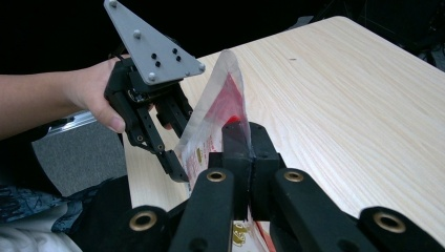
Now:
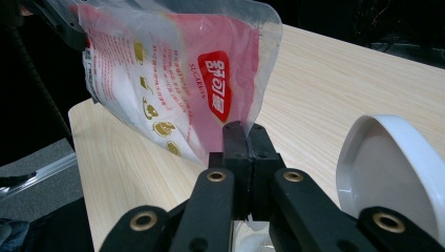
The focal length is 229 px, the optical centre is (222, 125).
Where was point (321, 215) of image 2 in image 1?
on the gripper
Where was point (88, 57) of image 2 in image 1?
moved
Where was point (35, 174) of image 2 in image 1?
[73, 119]
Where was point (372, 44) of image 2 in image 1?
[443, 44]
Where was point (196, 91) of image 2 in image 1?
hidden
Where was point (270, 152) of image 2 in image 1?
on the gripper
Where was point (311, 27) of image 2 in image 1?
[377, 15]
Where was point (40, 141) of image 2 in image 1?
hidden
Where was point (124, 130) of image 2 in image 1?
hidden
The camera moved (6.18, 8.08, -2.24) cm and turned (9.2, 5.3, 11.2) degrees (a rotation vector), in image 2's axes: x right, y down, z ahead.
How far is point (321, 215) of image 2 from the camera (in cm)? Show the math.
Same point in image 1: it moves with the camera, so can't triangulate
Depth by eye ≈ 5.5 cm
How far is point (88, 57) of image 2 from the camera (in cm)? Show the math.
Same point in image 1: it moved, so can't triangulate
Depth by eye ≈ 19.6 cm
